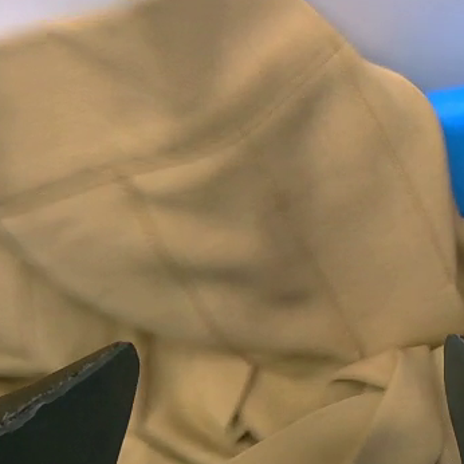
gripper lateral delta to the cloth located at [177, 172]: Left 3.5 centimeters.
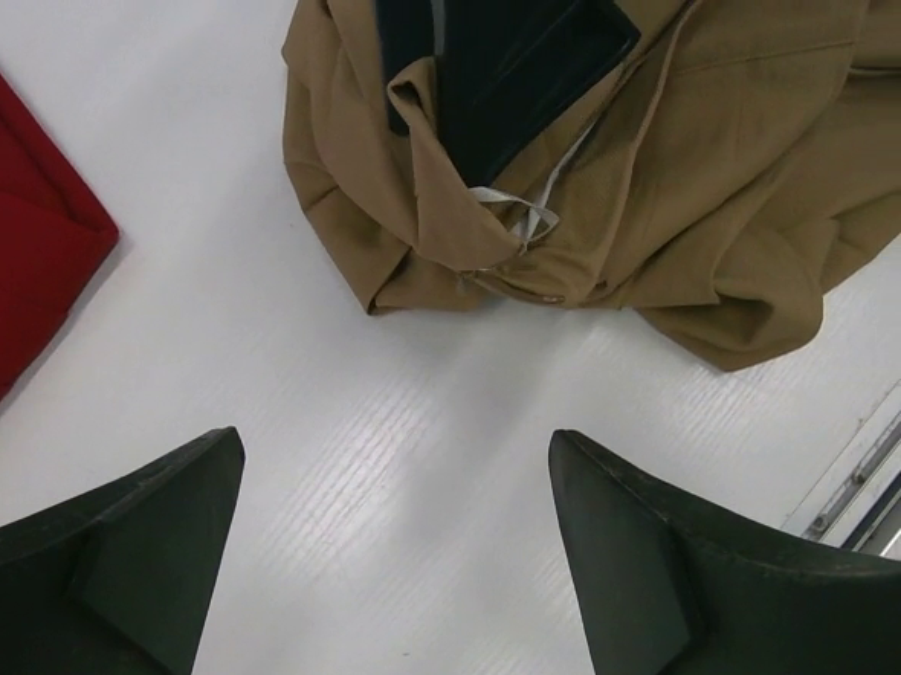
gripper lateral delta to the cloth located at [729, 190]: Right 15.5 centimeters.
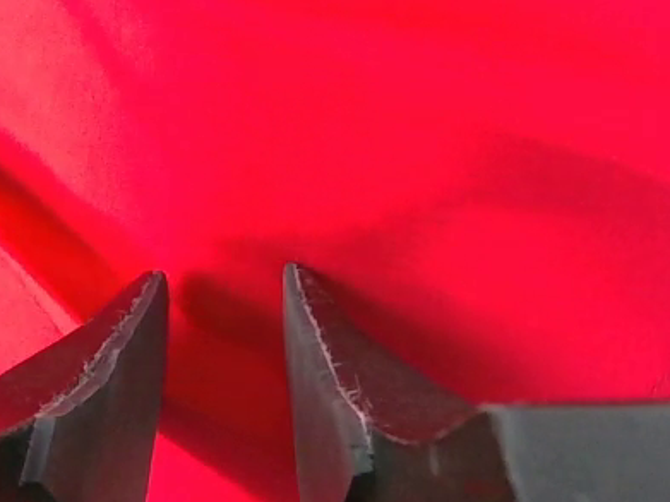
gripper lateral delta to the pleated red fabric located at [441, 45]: Right 4.3 centimeters.
